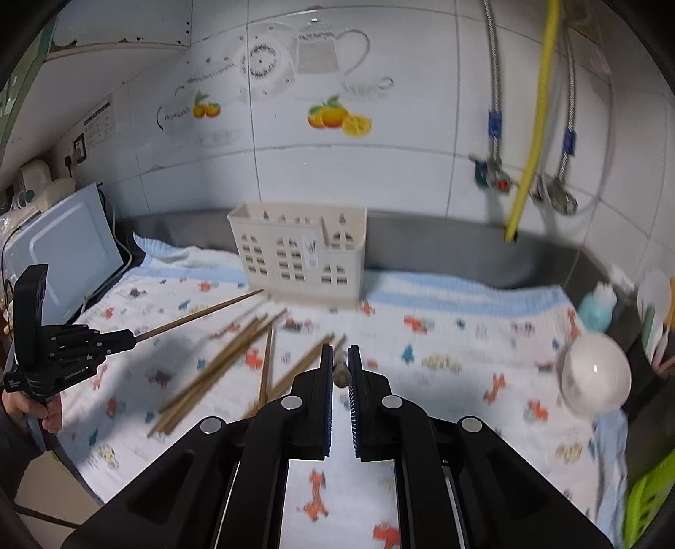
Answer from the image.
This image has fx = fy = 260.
Guess how far the surface at [290, 382] is from the lens. 29.1 cm
What's the camera depth reading for the surface at [349, 423]? 25.2 cm
Which is nearer to us in this shot, the surface at [211, 328] or the surface at [225, 234]? the surface at [211, 328]
